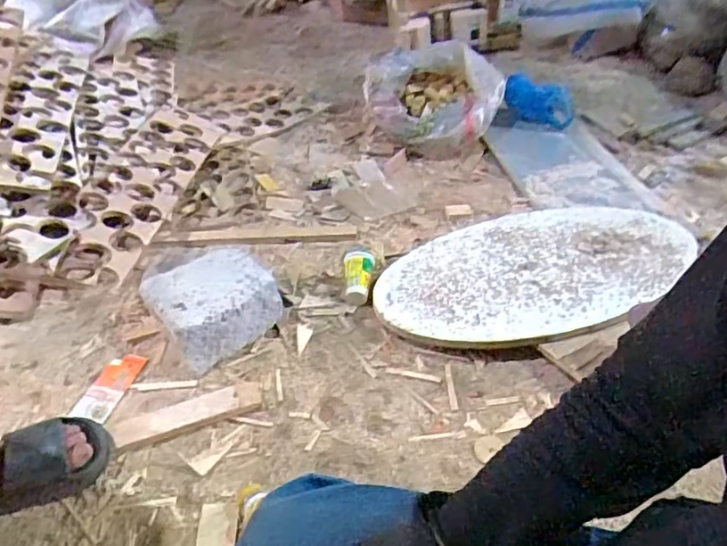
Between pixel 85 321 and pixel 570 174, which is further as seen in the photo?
pixel 570 174

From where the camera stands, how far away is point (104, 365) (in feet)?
3.00

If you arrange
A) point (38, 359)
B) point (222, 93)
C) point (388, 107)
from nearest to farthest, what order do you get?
point (38, 359), point (388, 107), point (222, 93)

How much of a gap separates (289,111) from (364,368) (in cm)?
98.9

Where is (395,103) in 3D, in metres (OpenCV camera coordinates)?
(0.087, -0.467, 1.561)

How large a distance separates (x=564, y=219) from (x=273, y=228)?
2.014ft

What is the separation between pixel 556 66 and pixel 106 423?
1.61m

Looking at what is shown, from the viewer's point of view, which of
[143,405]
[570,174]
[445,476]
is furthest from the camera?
[570,174]

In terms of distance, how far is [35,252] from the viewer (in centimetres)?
101.5

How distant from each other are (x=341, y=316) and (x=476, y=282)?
0.819ft

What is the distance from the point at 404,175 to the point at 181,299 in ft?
2.38

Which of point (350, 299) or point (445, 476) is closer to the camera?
point (445, 476)

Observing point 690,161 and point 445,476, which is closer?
point 445,476

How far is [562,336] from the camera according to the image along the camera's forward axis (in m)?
0.92

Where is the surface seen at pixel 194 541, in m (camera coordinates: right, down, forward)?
(-0.210, 0.333, 0.702)

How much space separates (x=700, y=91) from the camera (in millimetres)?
1654

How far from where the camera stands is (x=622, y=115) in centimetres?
163.2

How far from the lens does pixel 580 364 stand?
87.3cm

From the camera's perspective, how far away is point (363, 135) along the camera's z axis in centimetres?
154.5

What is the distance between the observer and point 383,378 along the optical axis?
35.25 inches

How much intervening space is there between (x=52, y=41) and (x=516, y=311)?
1.49 m

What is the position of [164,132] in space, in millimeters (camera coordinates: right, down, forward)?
(-474, -334, 1344)

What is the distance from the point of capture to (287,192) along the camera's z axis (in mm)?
1357
